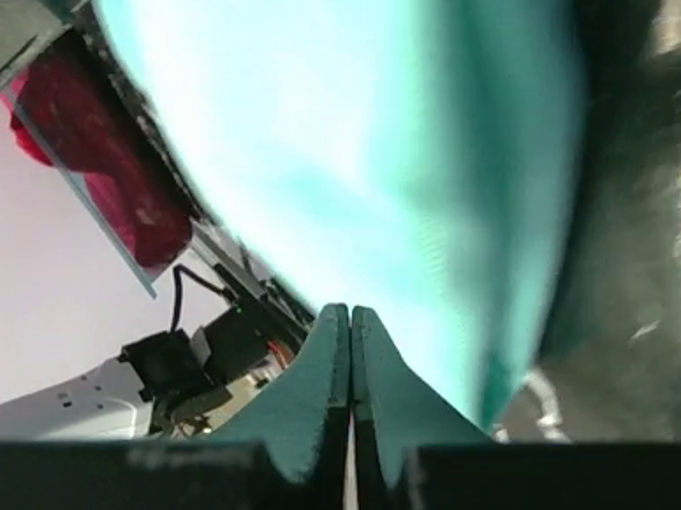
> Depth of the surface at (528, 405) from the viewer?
About 22.1 centimetres
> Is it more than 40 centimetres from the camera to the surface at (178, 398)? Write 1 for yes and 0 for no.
1
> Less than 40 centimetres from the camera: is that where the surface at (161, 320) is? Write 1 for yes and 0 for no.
0
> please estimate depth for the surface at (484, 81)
About 10.4 centimetres
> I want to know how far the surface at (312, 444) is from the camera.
About 7.7 centimetres
